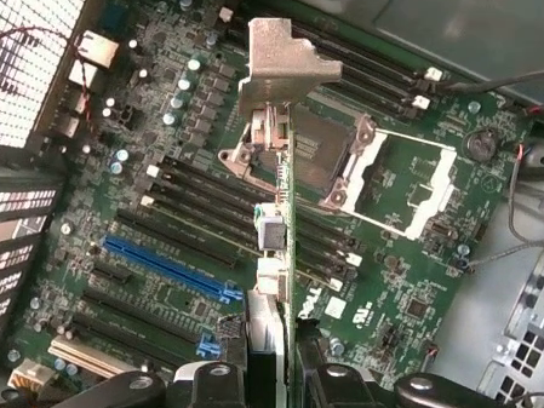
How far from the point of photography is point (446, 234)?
333mm

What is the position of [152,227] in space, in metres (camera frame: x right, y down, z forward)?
(-0.083, 0.016, 0.324)

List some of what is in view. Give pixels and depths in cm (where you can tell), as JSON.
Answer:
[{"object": "card", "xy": [274, 235]}, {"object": "bracket", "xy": [284, 65]}, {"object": "open processor socket", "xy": [365, 162], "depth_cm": 32.7}]

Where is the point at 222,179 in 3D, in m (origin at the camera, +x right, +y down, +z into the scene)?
(-0.035, -0.017, 0.330)

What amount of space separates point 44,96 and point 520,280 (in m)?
0.356

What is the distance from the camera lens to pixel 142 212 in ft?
1.083

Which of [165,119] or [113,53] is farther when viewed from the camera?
[165,119]

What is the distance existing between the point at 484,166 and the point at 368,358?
0.521ft

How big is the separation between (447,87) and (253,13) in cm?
13.9

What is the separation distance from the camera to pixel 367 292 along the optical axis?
1.126 feet

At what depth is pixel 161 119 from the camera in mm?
329

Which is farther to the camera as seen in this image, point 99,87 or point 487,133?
point 487,133

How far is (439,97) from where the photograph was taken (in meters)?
0.340

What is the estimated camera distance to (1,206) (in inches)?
9.79

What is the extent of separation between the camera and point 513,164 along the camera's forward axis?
1.134ft

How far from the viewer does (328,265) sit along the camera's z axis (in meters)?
0.335

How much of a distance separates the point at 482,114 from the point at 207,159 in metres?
0.196

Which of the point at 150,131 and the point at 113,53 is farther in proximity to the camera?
the point at 150,131
